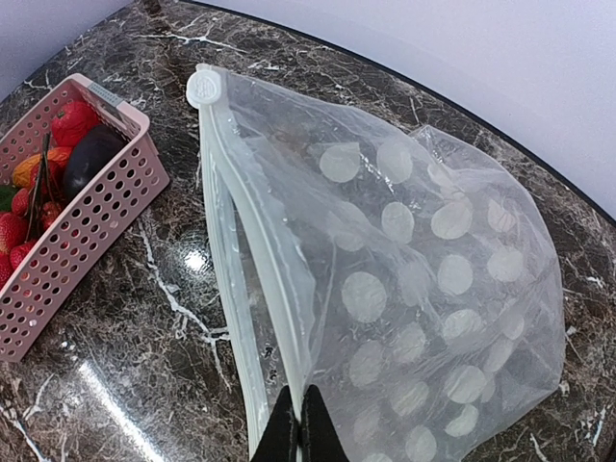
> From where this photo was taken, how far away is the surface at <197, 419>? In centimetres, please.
22.7 cm
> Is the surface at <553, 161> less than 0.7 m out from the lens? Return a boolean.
true
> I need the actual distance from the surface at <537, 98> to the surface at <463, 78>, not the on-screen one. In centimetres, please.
9.8 cm
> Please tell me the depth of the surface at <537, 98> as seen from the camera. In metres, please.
0.291 m
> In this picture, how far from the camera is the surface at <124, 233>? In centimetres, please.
30.5 cm
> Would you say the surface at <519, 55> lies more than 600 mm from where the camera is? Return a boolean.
false
